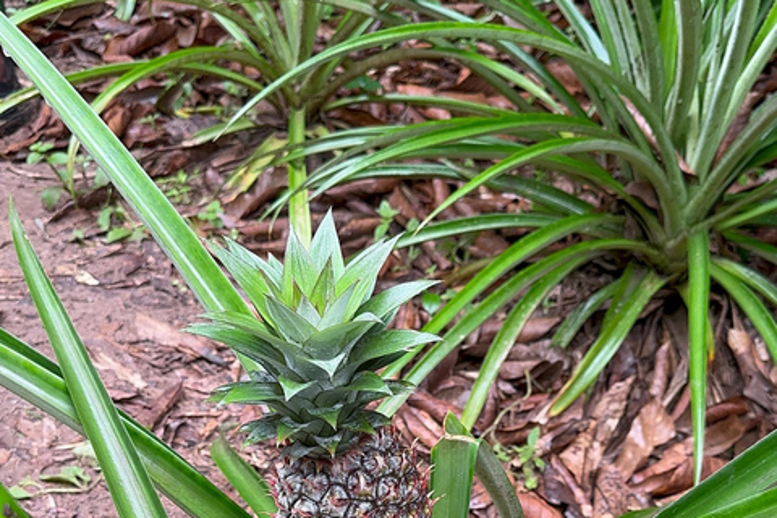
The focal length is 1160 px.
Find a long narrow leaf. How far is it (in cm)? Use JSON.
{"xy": [496, 305], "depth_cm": 119.1}
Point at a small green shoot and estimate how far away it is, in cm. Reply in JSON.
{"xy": [523, 460], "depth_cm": 122.6}
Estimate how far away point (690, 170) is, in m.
1.21
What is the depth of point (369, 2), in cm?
126.8
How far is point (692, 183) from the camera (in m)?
1.23
